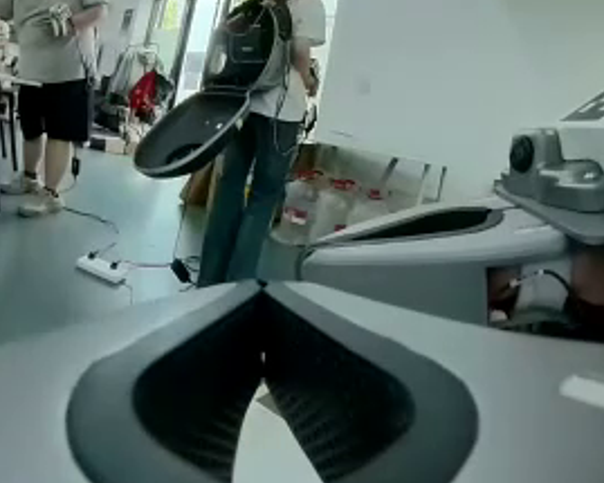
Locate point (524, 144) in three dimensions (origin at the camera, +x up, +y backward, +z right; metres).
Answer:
(0.040, -0.153, 0.112)

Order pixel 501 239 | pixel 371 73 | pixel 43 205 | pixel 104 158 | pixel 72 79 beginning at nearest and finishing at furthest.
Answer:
1. pixel 501 239
2. pixel 72 79
3. pixel 43 205
4. pixel 371 73
5. pixel 104 158

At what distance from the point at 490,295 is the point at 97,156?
4.099 m

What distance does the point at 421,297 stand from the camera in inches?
5.60

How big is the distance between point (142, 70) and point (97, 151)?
124.8cm

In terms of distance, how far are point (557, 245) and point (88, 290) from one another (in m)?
1.506

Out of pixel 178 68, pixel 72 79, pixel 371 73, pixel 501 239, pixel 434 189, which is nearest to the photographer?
pixel 501 239

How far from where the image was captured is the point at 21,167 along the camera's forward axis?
89.62 inches

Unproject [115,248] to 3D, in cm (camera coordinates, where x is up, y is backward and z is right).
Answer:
(-8.2, -166.5, -95.6)

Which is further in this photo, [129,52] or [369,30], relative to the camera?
[129,52]

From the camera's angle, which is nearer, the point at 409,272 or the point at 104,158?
the point at 409,272

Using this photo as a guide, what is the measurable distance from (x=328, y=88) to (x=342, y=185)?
1.001 meters

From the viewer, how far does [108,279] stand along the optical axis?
1392 millimetres

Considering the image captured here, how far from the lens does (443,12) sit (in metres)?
2.075

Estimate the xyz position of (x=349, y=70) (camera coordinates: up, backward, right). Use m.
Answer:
(1.388, -2.577, 0.428)

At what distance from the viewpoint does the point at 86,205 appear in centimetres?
202.9

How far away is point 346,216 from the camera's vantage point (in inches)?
86.79

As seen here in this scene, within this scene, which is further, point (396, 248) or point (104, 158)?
point (104, 158)

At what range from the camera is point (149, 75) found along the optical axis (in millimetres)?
3645

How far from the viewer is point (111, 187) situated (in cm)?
252.5

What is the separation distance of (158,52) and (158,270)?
13.262 feet

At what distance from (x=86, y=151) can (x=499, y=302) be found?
13.989 ft

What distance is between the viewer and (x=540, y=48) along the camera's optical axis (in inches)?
72.33
